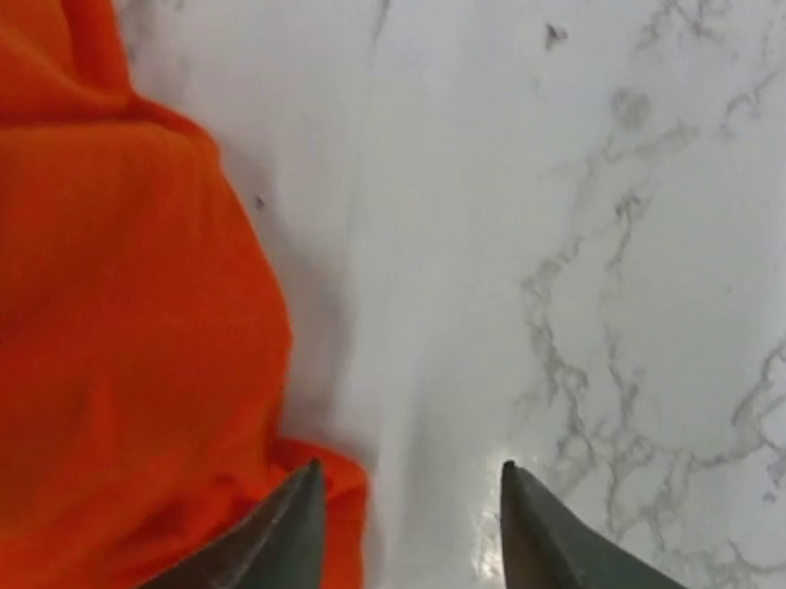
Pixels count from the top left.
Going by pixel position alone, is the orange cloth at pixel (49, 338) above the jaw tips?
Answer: yep
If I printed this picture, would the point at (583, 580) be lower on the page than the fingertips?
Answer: yep
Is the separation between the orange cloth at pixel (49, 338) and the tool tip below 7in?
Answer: yep
